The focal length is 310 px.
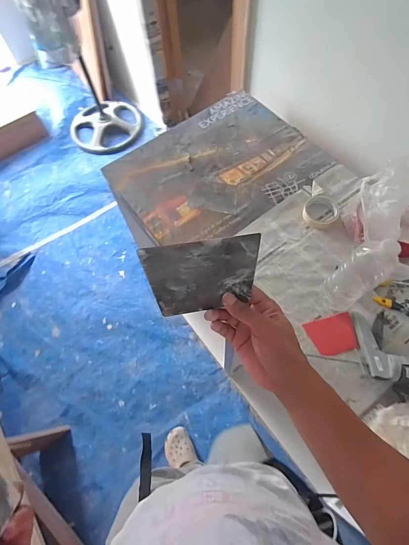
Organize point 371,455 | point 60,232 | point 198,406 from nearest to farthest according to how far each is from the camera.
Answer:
1. point 371,455
2. point 198,406
3. point 60,232

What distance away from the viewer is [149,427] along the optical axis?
52.96 inches

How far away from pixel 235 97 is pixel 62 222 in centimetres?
128.3

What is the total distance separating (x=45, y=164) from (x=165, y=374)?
1.557 m

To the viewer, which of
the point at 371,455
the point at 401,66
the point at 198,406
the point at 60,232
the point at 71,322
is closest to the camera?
the point at 371,455

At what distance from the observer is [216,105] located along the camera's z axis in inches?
40.61

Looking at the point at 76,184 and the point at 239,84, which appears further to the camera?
the point at 76,184

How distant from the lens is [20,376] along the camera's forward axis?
1.449m

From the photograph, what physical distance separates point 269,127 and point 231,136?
128 mm

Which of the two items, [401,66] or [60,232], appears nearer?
[401,66]

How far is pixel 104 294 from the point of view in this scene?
1.600m

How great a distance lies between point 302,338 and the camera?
27.25 inches

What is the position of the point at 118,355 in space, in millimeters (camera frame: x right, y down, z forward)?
(-404, 392, 1460)

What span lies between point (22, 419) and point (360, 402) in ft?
4.764

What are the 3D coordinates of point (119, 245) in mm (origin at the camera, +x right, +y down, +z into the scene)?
(-475, -150, 1725)

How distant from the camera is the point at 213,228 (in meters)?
0.832

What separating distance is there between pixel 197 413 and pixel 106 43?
2.368 metres

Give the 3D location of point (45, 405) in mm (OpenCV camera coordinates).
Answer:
(-731, 610, 1425)

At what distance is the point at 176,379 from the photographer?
1.425 meters

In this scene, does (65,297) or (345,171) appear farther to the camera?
(65,297)

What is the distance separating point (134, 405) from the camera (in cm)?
137.8

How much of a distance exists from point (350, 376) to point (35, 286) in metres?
1.544

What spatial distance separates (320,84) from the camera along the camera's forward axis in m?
1.019
